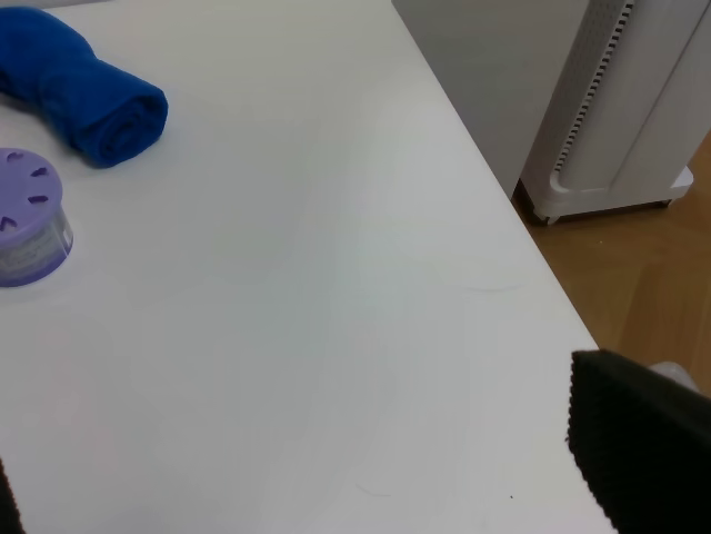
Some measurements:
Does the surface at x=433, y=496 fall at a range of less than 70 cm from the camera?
yes
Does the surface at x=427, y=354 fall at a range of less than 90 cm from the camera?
yes
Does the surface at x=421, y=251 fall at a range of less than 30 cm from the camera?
no
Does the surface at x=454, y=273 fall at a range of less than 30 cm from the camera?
no
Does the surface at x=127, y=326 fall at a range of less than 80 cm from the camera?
yes
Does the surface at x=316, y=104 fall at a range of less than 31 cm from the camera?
no
